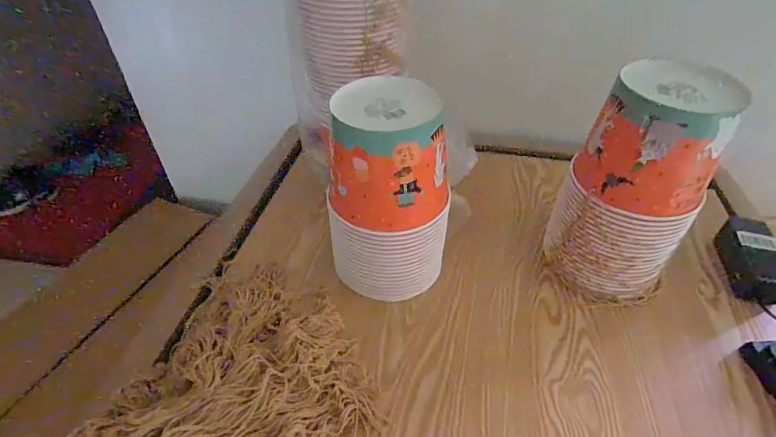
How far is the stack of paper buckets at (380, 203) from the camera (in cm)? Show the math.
Opposite edges: (387, 75), (387, 302)
Actual span ≈ 29.9 cm
Span in pixels = 302 - 75 = 227 px
Focal length ≈ 420 px
Depth = focal length · actual span / span in pixels = 420 · 29.9 / 227 = 55.3 cm
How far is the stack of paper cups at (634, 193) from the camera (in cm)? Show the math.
Opposite edges: (695, 63), (581, 290)
Actual span ≈ 32.9 cm
Span in pixels = √((695 - 581)² + (290 - 63)²) = 254 px
Depth = focal length · actual span / span in pixels = 420 · 32.9 / 254 = 54.4 cm
